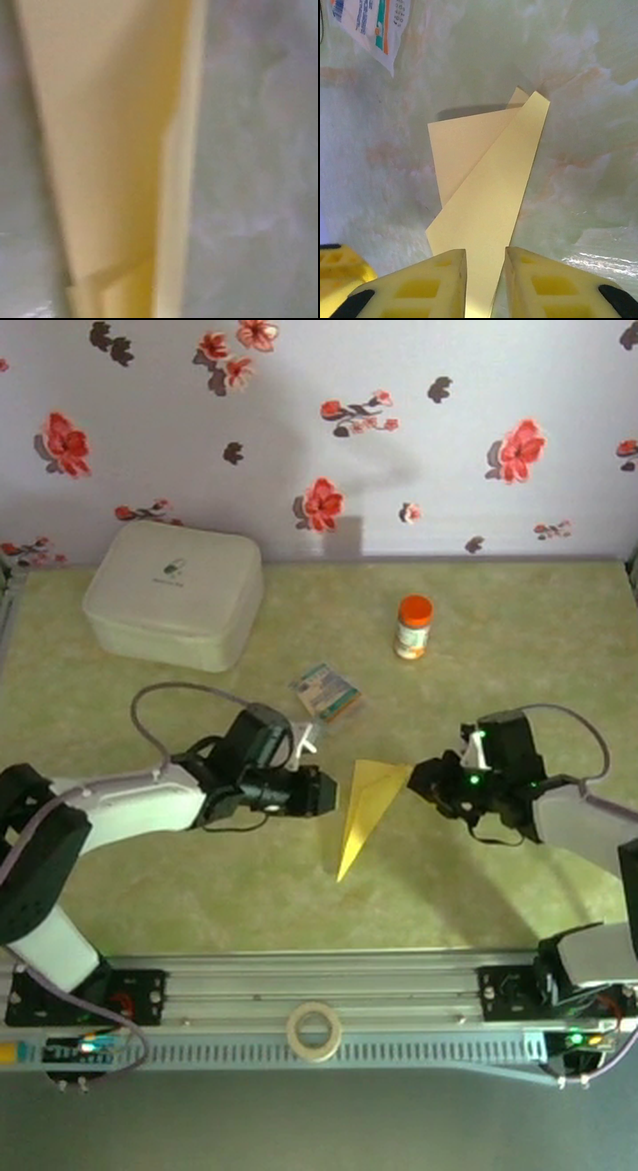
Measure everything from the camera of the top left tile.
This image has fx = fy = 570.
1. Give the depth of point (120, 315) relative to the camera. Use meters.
0.161
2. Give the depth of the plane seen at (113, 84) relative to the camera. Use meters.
0.164
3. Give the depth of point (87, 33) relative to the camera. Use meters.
0.158
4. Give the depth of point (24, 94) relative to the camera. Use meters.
0.144
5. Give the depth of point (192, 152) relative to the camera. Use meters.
0.184
